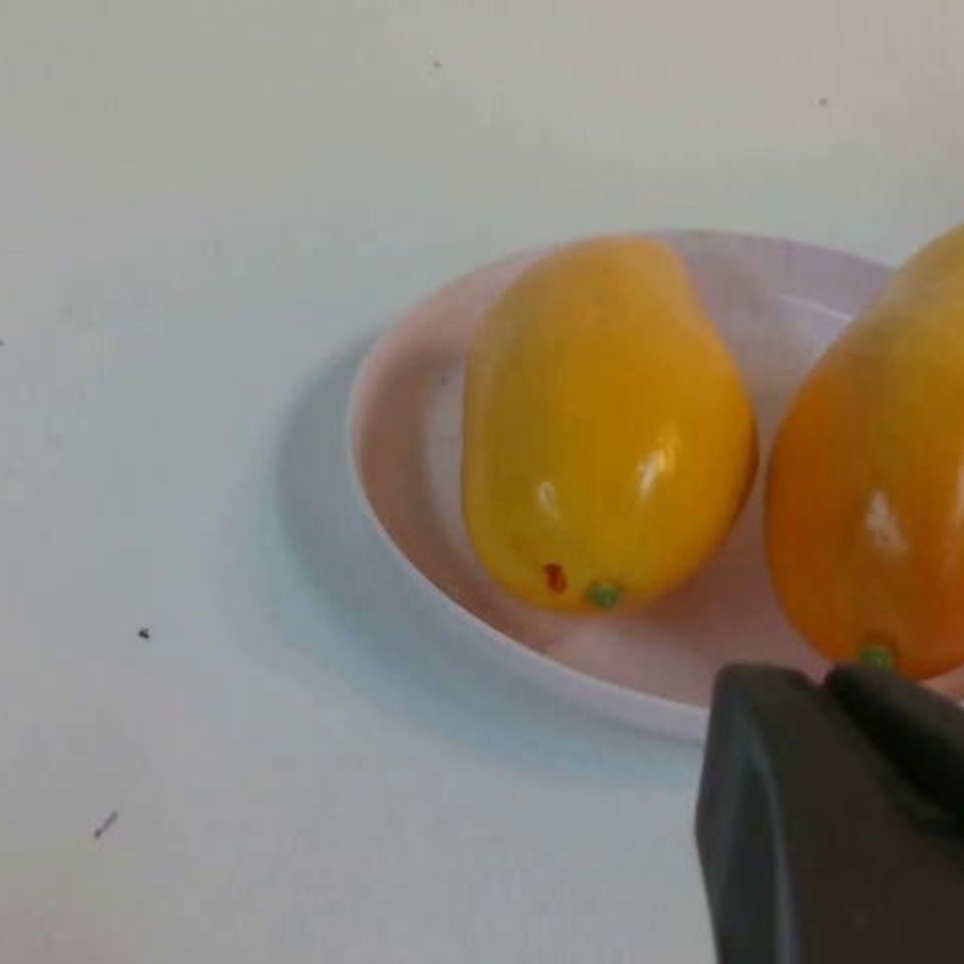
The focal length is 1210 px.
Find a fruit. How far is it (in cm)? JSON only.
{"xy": [611, 426], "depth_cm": 24.4}
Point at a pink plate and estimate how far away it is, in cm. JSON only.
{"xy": [641, 667], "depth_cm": 27.0}
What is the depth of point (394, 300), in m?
0.388
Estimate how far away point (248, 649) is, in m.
0.282
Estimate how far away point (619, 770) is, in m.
0.253
